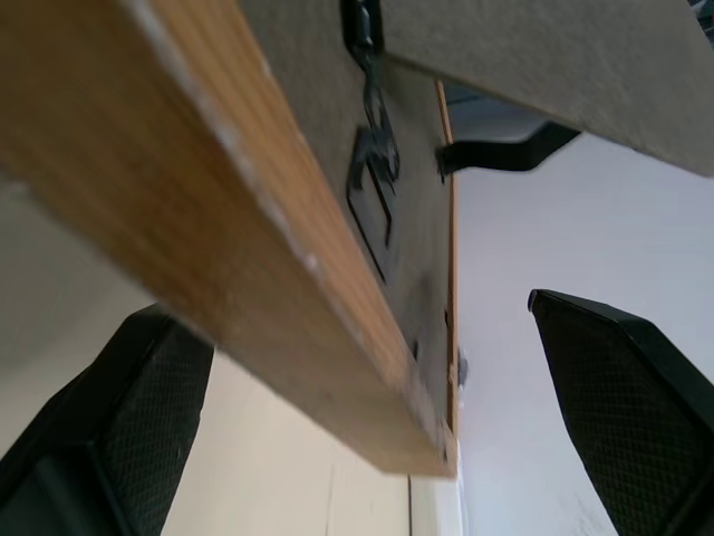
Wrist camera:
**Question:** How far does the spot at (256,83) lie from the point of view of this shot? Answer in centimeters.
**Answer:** 5.1

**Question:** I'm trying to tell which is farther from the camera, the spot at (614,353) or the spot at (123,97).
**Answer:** spot at (614,353)

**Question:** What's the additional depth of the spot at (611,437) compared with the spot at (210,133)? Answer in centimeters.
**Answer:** 2.7

